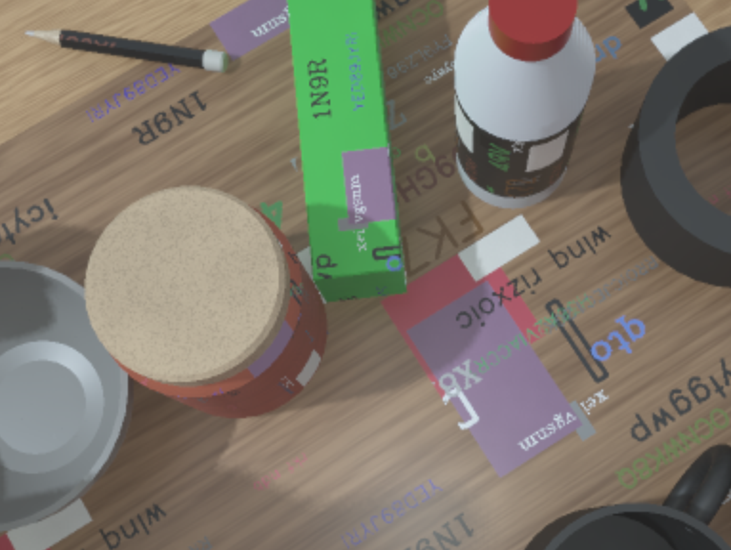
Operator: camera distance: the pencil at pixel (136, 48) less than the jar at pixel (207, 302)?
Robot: no
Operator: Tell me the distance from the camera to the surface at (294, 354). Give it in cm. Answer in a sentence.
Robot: The distance between the lens and the surface at (294, 354) is 38.4 cm.
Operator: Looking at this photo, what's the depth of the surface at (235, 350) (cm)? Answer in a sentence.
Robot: The depth of the surface at (235, 350) is 34.6 cm.
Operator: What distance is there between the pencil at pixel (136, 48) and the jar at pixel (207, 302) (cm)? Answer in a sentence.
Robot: The actual distance between the pencil at pixel (136, 48) and the jar at pixel (207, 302) is close to 18.3 cm.
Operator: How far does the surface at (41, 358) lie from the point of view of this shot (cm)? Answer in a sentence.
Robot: The camera depth at the surface at (41, 358) is 44.9 cm.
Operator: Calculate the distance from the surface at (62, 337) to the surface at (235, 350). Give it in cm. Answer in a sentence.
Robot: The direct distance between the surface at (62, 337) and the surface at (235, 350) works out to 13.7 cm.
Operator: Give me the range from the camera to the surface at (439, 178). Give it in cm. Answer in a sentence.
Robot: The range from the camera to the surface at (439, 178) is 45.7 cm.
